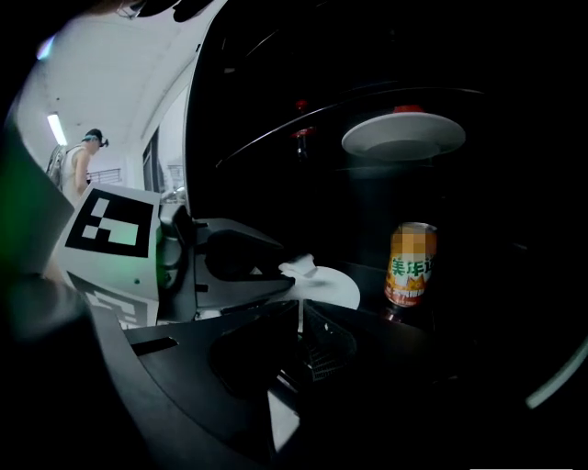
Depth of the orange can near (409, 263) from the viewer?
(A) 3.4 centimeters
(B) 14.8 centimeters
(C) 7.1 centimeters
B
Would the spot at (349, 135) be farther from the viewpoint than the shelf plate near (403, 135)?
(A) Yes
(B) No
A
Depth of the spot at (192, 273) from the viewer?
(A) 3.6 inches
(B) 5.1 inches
A
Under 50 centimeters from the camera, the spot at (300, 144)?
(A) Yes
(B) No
A
